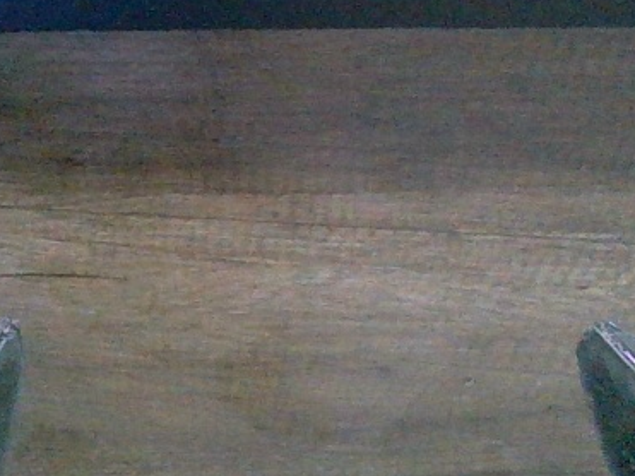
what is distance of the spot at <401, 240> to the camera
9.8 inches
In terms of distance from the camera, does the spot at <243, 196> exceed the spot at <379, 447>? Answer yes or no.
No
Could you tell me how far apart the spot at <153, 93> and the spot at <379, 447> really are?
7.2 inches
Tell me the distance between the spot at <401, 240> and the spot at <243, 196>.
2.3 inches
What's the distance from my viewpoint to the spot at <139, 293>?
10.0 inches
